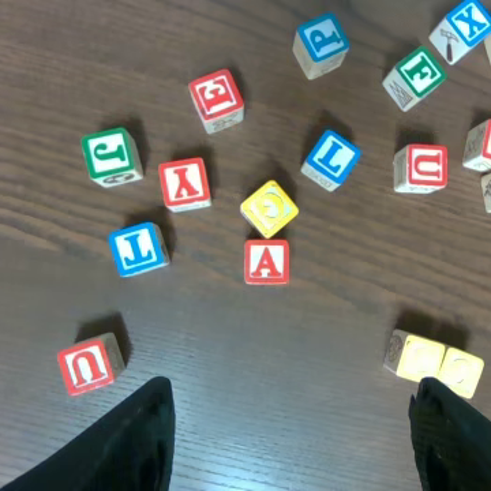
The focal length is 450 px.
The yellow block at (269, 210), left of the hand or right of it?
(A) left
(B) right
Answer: A
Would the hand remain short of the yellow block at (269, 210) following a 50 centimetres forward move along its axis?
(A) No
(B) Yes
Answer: A
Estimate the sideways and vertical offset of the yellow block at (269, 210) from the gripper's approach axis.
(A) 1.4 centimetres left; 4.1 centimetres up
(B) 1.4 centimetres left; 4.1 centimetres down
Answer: B
